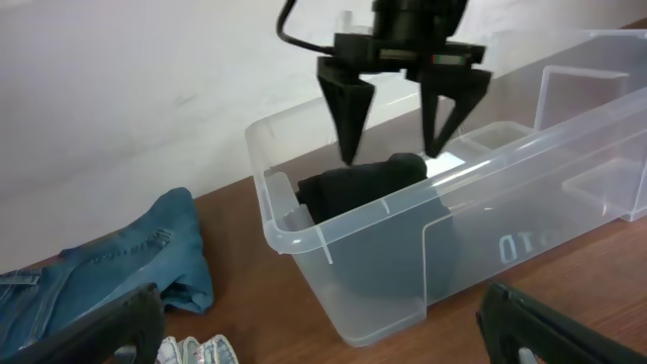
1. I need the approach-axis distance from the fingertips to the container near (536, 178). In inches, please.
6.3 inches along the approach axis.
2. Can you confirm the container near (536, 178) lies to the right of the end effector?
yes
